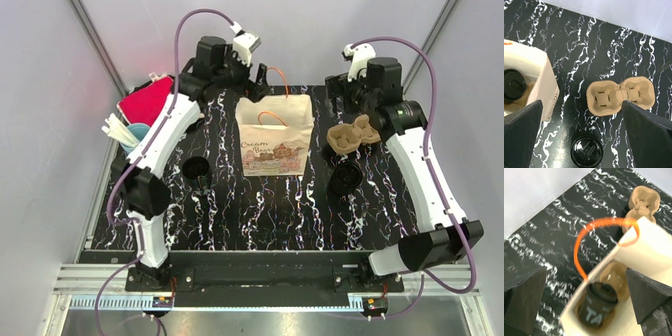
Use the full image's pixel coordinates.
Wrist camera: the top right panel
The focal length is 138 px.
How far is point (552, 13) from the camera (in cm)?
54.4
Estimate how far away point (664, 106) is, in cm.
50.2
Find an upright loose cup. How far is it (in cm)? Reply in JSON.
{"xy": [586, 151], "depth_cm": 38.3}
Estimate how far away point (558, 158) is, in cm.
43.2
